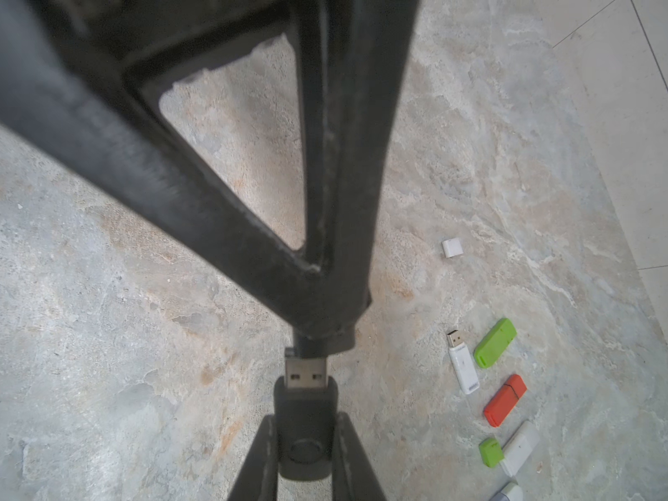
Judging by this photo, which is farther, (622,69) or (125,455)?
(622,69)

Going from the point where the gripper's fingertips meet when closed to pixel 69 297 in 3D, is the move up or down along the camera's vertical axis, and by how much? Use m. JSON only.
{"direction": "up", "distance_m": 0.027}

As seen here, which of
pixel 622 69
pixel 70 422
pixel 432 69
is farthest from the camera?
pixel 622 69

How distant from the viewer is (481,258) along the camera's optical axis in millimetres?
326

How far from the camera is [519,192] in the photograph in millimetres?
372

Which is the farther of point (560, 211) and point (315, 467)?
point (560, 211)

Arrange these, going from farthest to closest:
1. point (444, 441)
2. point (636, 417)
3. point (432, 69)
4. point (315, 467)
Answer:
point (636, 417) → point (432, 69) → point (444, 441) → point (315, 467)

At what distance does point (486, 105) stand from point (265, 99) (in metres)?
0.277

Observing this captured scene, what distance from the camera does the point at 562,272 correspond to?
0.379m

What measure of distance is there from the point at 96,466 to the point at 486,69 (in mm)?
527

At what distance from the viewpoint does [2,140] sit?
16.4 centimetres

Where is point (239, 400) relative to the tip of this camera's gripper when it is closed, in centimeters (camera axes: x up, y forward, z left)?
(-4.7, 10.3, 6.0)

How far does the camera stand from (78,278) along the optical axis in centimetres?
16.7

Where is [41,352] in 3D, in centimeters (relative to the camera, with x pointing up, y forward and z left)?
(-5.9, 15.2, 18.1)

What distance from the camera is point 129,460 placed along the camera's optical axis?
0.160 metres

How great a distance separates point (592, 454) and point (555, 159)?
33.3 centimetres

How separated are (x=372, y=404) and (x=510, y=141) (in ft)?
1.113

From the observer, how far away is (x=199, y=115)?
225 millimetres

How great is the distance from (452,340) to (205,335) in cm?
22.5

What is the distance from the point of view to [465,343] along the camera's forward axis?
0.295m

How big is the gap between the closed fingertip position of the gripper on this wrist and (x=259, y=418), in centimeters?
13.1

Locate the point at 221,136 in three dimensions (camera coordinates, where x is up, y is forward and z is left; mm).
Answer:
(87, 229, 95)

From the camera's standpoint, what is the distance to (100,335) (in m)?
0.167

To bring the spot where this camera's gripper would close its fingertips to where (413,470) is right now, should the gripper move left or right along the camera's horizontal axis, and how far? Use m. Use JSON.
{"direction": "right", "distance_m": 0.077}

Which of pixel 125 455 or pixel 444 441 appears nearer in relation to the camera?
pixel 125 455

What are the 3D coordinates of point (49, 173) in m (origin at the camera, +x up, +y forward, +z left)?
(0.048, 0.171, 0.191)

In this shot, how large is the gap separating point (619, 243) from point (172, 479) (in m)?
0.589
